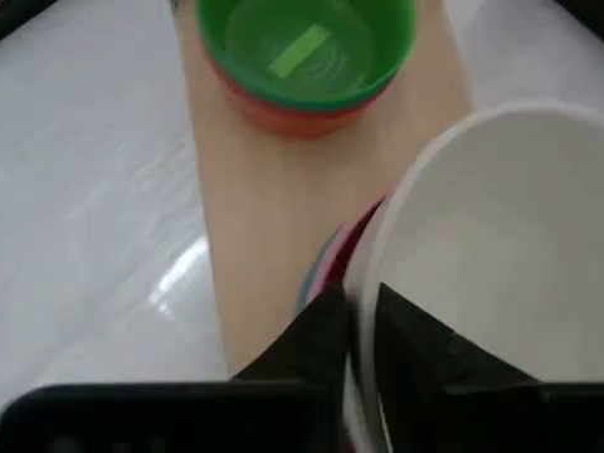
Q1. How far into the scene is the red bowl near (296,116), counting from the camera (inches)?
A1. 8.6 in

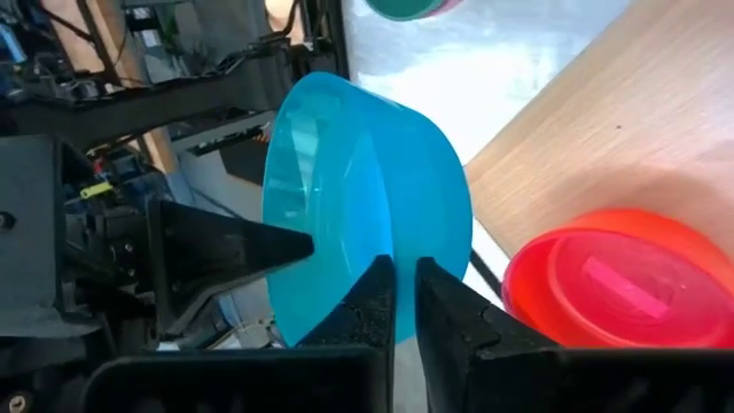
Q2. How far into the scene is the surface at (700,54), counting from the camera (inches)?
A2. 6.4 in

